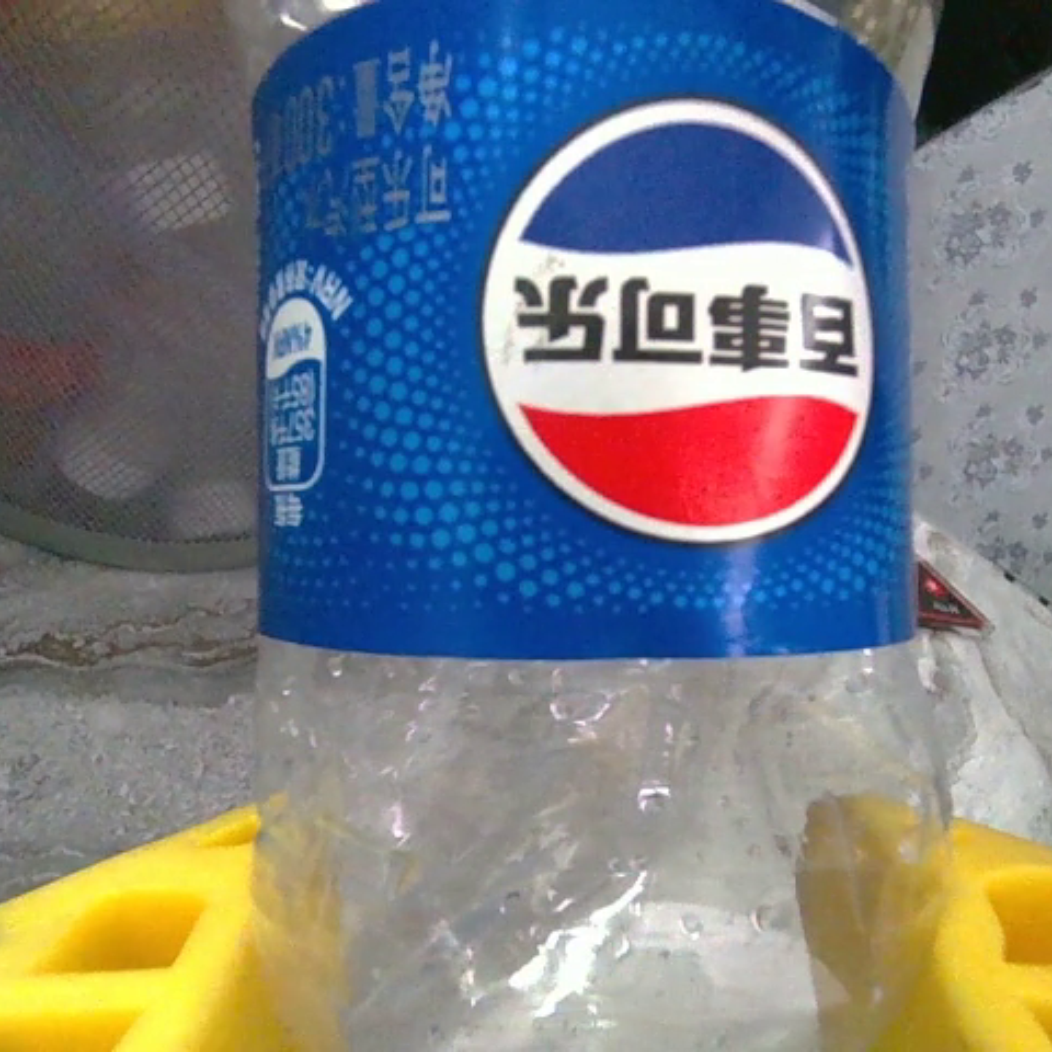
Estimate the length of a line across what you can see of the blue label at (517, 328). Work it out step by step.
Physical size ≈ 5.5 cm
Edge pixels: (259, 331), (905, 326)
Apparent size = sqrt((905 - 259)^2 + (331 - 326)^2) = 646 px
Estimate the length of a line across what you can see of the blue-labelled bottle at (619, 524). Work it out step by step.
Physical size ≈ 5.5 cm
Edge pixels: (264, 529), (911, 520)
Apparent size = sqrt((911 - 264)^2 + (529 - 520)^2) = 647 px
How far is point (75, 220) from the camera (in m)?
0.251
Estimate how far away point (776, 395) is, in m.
0.062
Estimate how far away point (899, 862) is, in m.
0.062
